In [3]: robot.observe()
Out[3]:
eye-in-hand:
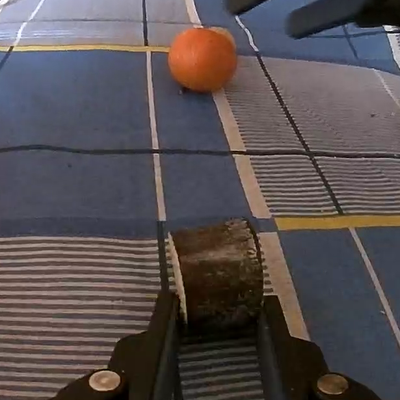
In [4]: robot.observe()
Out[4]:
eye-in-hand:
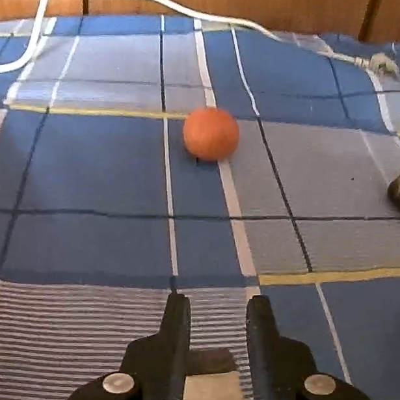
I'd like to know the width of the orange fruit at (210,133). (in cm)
4 cm.
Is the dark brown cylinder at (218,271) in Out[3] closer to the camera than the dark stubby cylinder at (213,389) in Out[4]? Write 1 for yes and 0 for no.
1
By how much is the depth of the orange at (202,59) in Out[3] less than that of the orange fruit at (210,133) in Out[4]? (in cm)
6 cm.
